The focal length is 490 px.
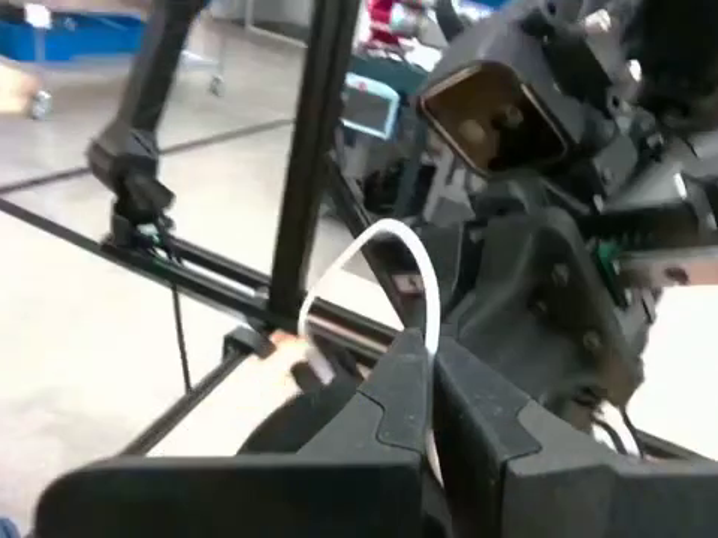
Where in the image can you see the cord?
(431,299)

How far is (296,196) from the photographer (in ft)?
1.73

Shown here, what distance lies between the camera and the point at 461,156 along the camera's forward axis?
0.19m

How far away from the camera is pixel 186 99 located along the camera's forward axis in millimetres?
4075

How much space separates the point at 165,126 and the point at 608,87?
368.6cm

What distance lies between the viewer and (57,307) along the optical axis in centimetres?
168.5

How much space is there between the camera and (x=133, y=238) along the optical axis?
65.9cm

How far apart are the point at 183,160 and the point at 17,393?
192.7 centimetres

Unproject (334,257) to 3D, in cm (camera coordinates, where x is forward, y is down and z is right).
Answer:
(231.5, -5.3, -11.4)

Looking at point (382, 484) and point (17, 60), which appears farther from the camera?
point (17, 60)

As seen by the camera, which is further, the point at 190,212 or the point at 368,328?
the point at 190,212

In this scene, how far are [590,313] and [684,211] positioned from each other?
0.121 feet

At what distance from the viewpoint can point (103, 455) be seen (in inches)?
49.42

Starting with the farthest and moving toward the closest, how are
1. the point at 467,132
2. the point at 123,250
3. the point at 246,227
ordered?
the point at 246,227
the point at 123,250
the point at 467,132

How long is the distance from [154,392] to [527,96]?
4.993 feet

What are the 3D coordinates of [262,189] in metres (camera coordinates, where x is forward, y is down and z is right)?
(2.871, -0.468, -0.561)

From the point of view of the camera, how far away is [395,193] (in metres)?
2.73

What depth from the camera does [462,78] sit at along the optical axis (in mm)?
154
